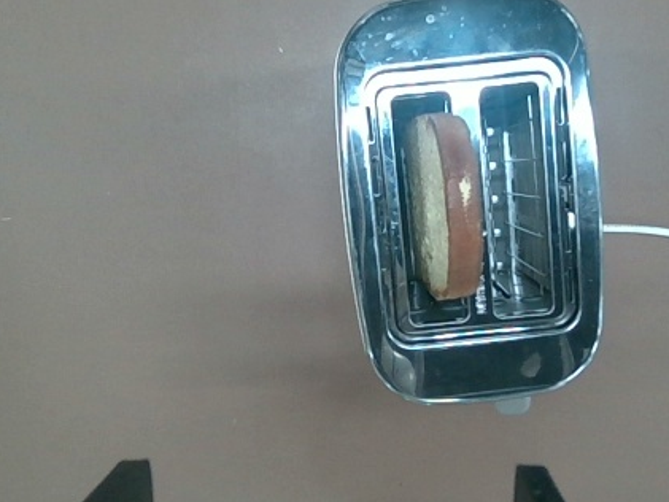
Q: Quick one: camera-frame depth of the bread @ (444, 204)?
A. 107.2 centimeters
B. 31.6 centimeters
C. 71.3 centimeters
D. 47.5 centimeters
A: B.
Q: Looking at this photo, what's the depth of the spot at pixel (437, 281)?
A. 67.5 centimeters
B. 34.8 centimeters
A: B.
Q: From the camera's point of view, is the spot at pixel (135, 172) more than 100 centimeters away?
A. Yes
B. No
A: B.
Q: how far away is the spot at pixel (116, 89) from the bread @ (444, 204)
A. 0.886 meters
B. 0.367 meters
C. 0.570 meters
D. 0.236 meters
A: B.
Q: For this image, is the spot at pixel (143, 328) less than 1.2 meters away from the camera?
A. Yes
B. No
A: A.
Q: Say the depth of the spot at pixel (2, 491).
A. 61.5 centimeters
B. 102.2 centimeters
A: A.
